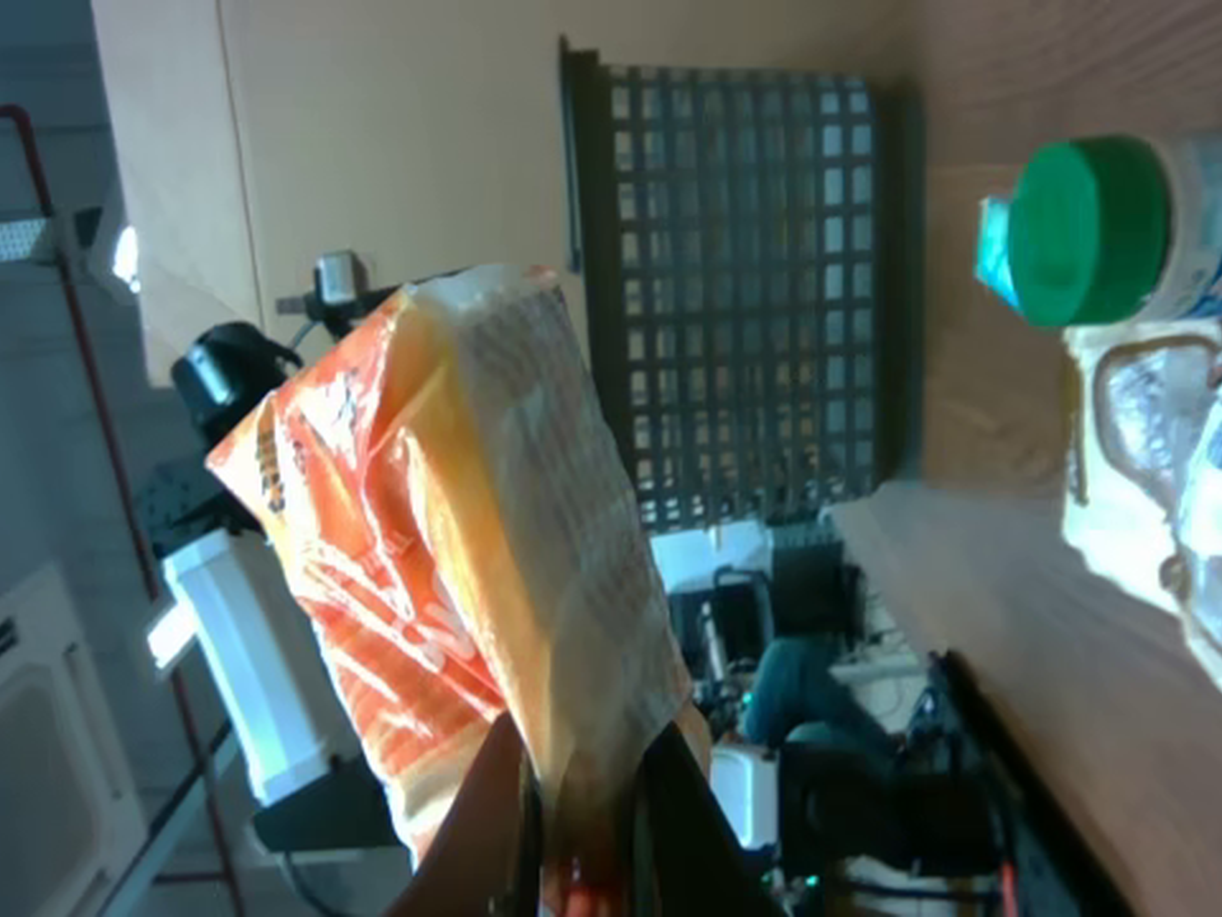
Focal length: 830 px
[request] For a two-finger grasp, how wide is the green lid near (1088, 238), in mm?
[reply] 57 mm
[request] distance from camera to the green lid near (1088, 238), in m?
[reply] 0.27 m
